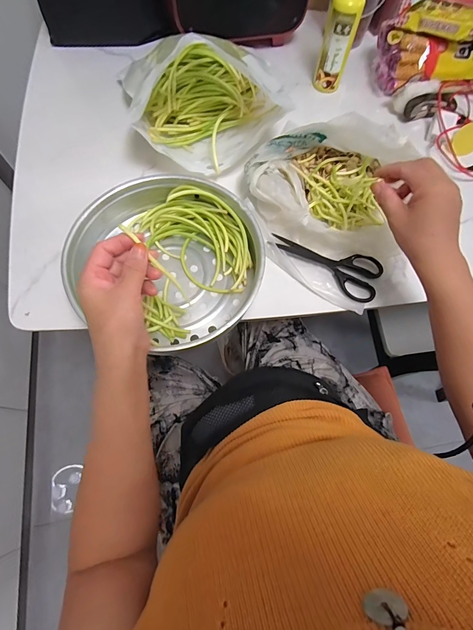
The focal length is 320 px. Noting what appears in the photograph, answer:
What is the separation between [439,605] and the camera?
16.0 cm

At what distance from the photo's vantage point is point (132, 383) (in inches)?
11.55

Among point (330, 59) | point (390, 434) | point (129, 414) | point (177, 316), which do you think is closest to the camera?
point (129, 414)

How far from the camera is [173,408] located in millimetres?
577

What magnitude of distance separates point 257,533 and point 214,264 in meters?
0.348

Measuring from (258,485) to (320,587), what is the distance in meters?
0.086

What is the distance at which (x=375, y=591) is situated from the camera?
17.0cm

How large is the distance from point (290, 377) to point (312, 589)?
307 mm

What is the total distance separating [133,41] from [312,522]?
0.863 meters

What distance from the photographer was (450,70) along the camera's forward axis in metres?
0.604

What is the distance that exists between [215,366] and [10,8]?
125.1cm

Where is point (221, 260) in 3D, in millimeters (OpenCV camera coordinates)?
(-23, -81, 475)

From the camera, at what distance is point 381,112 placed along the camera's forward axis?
64.9cm

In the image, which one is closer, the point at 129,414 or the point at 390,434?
the point at 129,414

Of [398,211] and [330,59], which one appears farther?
[330,59]

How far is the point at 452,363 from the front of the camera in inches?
14.17

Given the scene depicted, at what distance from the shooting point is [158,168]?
544 millimetres

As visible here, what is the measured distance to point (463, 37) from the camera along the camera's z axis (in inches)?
21.62

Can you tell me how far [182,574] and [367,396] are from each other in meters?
0.416

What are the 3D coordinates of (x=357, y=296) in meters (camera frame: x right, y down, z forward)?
(0.176, -0.027, 0.463)

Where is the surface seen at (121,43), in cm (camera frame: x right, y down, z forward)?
(-23.4, -55.6, 64.9)

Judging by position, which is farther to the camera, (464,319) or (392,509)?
(464,319)

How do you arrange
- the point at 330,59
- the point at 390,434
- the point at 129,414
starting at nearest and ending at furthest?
1. the point at 129,414
2. the point at 390,434
3. the point at 330,59
